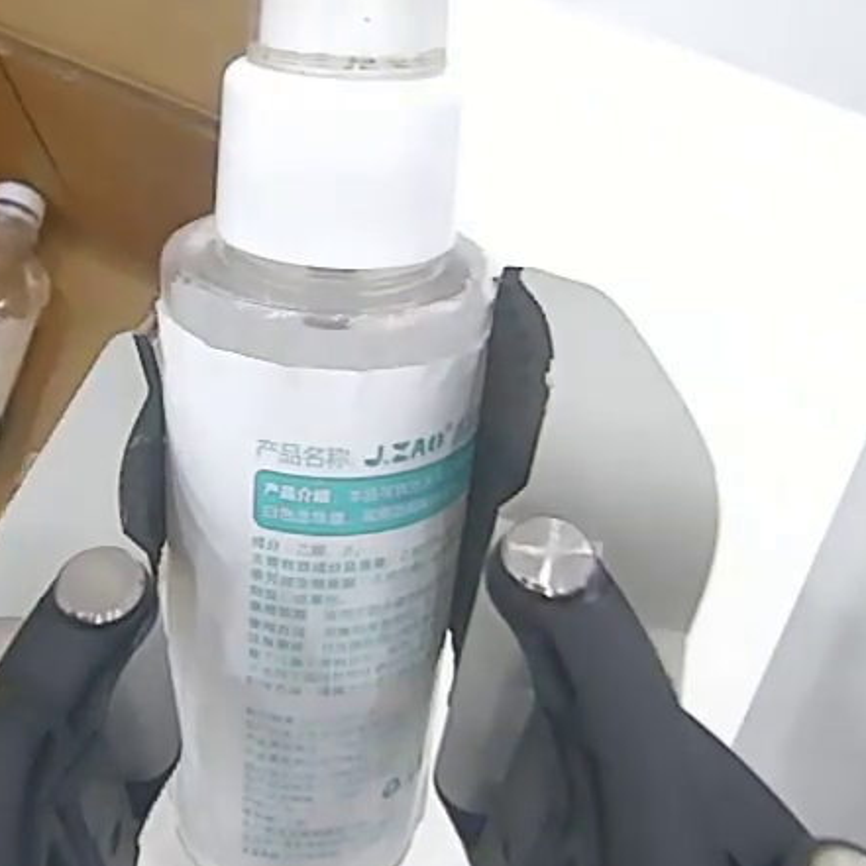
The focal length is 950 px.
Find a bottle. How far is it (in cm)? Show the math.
Location: (328, 309)
Edge pixels: (160, 331), (486, 331)
Span in the image = 486 - 160 = 326 px
Real span ≈ 3.4 cm
Depth = focal length * real span / span in the image = 950 * 3.4 / 326 = 9.9 cm
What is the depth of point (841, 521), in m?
1.015
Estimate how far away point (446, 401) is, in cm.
9.7
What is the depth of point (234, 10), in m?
0.348
